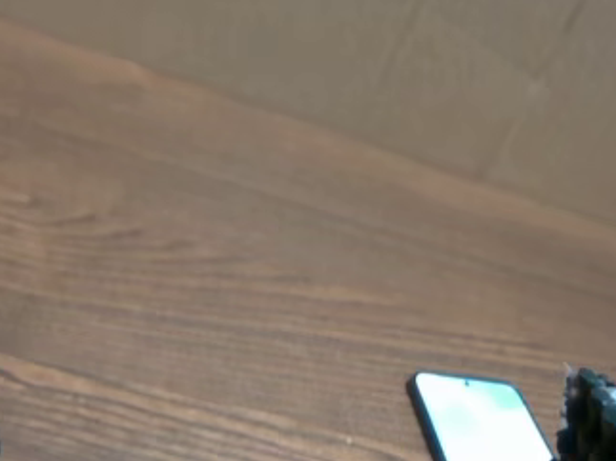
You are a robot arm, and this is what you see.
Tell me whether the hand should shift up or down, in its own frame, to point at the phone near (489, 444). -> down
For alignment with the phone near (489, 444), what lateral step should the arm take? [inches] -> 4.5 in right
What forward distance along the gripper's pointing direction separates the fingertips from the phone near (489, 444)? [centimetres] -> 16.8 cm
